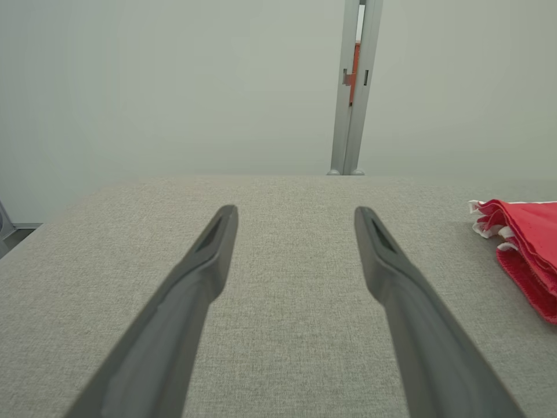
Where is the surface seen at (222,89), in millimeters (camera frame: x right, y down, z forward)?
(-133, -289, 674)

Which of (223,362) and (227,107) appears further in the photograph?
(227,107)

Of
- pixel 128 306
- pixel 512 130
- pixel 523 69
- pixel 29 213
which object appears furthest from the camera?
pixel 29 213

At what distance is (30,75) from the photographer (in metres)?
0.652

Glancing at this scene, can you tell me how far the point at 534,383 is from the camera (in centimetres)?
18.3

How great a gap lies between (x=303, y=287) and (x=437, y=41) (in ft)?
2.209

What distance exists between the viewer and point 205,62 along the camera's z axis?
0.644 m

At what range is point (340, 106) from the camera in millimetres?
697

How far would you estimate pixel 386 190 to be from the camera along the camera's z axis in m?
0.406

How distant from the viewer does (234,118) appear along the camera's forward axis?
0.711m

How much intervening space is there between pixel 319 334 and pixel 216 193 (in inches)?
9.91

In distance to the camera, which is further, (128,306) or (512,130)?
(512,130)

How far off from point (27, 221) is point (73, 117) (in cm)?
40.0

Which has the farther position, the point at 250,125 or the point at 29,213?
the point at 29,213

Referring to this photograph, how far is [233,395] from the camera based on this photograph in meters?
0.186

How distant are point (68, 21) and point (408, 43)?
2.484ft

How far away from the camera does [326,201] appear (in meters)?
0.377

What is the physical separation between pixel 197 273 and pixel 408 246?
0.271m

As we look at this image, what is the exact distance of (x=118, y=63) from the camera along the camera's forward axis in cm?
64.3

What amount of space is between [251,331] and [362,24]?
0.669 metres

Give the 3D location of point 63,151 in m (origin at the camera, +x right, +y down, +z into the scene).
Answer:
(-0.571, -0.152, 0.752)

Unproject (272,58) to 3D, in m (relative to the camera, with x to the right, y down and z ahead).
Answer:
(-0.012, -0.348, 0.640)

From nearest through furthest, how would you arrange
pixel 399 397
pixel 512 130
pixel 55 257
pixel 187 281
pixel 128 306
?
pixel 187 281 → pixel 399 397 → pixel 128 306 → pixel 55 257 → pixel 512 130
